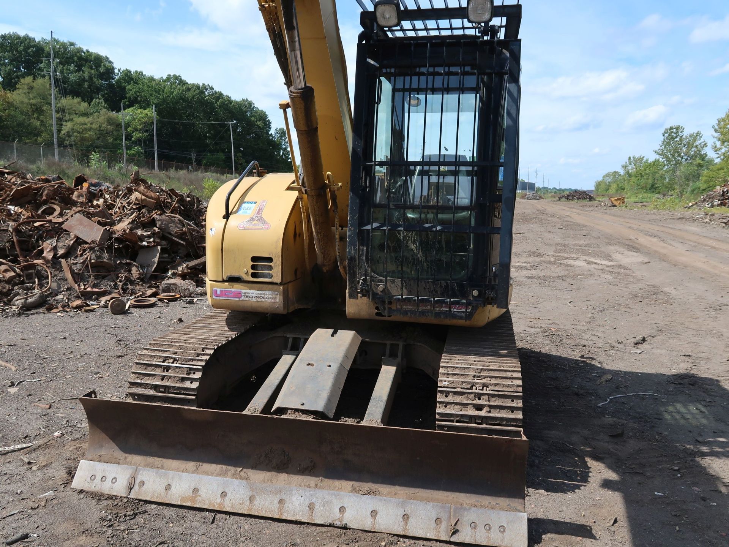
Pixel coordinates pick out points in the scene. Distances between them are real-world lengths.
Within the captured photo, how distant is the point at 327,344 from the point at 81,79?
63.6m

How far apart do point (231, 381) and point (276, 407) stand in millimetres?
1133

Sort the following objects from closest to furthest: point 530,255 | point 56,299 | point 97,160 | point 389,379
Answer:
point 389,379 < point 56,299 < point 530,255 < point 97,160

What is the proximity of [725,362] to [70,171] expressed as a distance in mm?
21884

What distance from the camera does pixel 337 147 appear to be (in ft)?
13.8

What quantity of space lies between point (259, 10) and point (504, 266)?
225 cm

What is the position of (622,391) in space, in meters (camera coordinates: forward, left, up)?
(5.42, -2.42, -1.10)

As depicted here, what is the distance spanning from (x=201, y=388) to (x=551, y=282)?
29.6ft

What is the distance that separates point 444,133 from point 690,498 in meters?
2.74

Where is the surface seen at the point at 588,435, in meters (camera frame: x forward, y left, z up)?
(4.44, -1.72, -1.24)

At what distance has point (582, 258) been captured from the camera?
1476cm

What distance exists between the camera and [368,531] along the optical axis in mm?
3238

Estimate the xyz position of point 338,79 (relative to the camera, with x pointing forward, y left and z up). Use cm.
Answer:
(405, 18, 135)

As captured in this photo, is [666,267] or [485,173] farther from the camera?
[666,267]

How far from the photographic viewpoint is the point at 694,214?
26.8 m

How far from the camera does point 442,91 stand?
12.4 ft

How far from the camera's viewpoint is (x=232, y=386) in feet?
15.5

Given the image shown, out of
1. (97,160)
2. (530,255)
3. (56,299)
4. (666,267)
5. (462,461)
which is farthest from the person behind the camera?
(97,160)

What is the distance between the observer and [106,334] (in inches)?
281

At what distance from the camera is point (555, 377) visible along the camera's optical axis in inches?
229

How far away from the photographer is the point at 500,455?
326 cm

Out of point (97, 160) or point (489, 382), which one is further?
point (97, 160)

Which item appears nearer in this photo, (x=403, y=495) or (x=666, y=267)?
(x=403, y=495)
